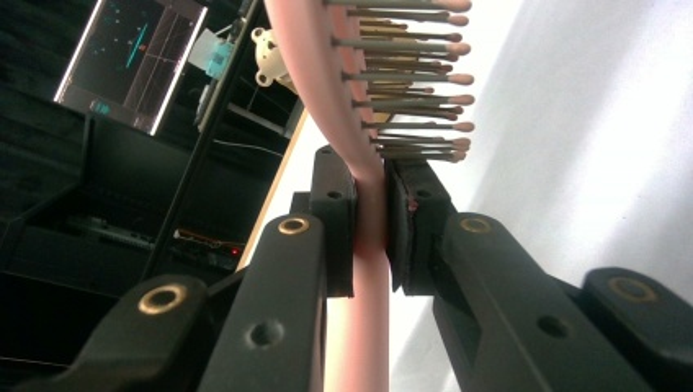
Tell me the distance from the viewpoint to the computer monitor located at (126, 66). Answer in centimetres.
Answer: The computer monitor located at (126, 66) is at a depth of 138.3 centimetres.
